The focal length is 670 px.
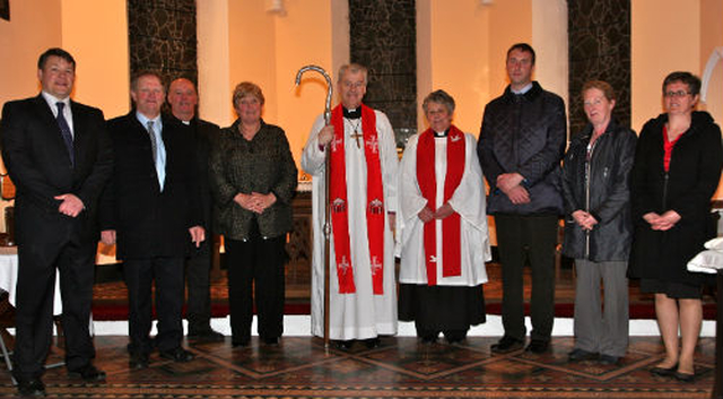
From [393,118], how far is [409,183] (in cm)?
538

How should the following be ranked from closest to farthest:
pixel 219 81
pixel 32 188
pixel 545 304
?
pixel 32 188
pixel 545 304
pixel 219 81

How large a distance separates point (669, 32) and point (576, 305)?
472 centimetres

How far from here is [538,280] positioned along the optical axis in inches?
189

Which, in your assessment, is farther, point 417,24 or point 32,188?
point 417,24

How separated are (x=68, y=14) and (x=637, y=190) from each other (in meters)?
6.79

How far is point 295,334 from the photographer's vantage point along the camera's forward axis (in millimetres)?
5691

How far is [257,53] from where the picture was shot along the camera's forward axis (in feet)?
31.4

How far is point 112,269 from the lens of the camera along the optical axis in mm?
7926

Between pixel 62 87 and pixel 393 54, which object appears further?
pixel 393 54

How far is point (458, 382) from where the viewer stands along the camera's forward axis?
163 inches

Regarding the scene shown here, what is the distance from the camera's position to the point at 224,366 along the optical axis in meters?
4.61

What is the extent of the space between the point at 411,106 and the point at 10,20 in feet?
18.3

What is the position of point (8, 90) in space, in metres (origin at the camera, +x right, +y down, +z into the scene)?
(-3.58, -1.10, 6.78)

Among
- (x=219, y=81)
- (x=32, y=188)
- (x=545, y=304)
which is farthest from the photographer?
(x=219, y=81)

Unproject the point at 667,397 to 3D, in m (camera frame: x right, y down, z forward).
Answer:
(1.75, 1.13, 3.82)

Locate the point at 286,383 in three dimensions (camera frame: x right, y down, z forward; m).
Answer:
(-0.47, 1.15, 4.18)

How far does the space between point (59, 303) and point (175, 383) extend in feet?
3.93

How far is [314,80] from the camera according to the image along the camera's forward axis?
9.76 metres

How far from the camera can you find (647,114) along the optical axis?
8102mm

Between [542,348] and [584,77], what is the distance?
17.0ft

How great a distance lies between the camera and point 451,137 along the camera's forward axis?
197 inches

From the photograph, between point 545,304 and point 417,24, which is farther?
point 417,24
